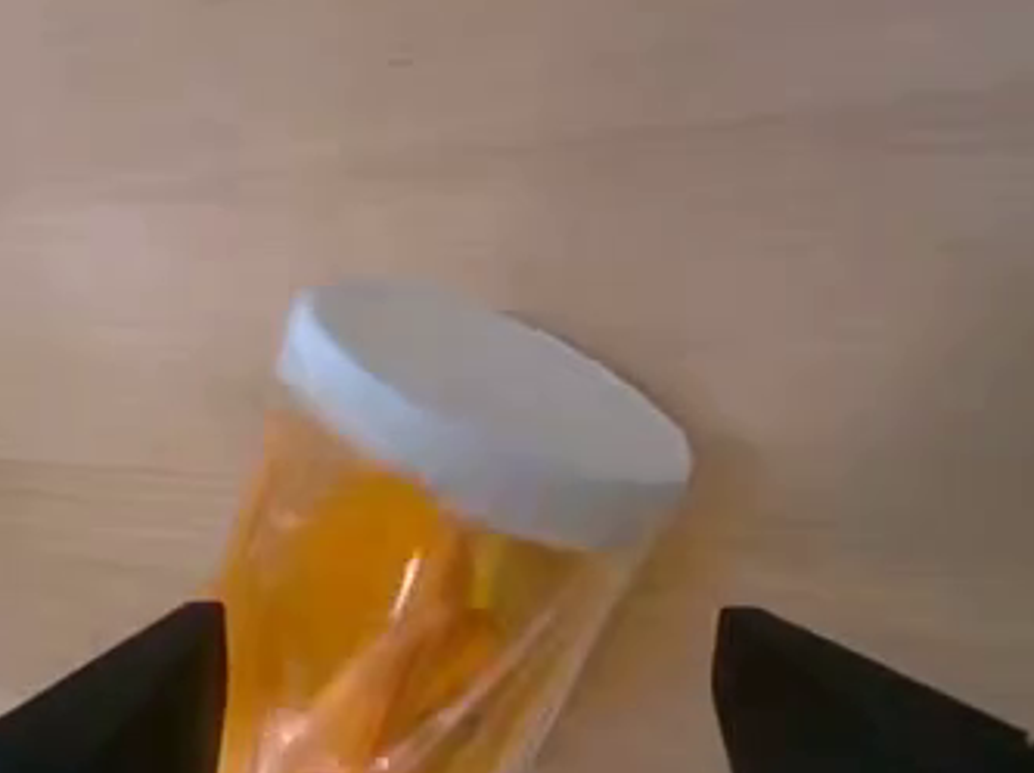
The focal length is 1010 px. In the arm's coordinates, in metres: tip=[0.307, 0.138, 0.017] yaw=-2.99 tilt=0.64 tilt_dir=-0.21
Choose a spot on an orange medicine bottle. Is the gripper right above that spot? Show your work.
Orange medicine bottle: at (436, 644)
Where the gripper would land: (496, 637)
Gap right in the image: about -0.006 m
Gap up in the image: about 0.000 m
Image right, in the arm's axes = (cos(yaw), sin(yaw)) = (cos(-2.99), sin(-2.99)) = (-0.989, -0.151)
Image up, in the arm's axes = (-sin(yaw), cos(yaw)) = (0.151, -0.989)
Move = gap right * image right + gap up * image up = -0.006 * (-0.989, -0.151) + 0.000 * (0.151, -0.989) = (0.006, 0.001) m
Goal = tip + move = (0.307, 0.138) + (0.006, 0.001) = (0.313, 0.139) m
Distance to move = sqrt(0.006^2 + 0.001^2) = 0.006 m
Lined up (within 0.02 m)? 0.006 < 0.02, so yes
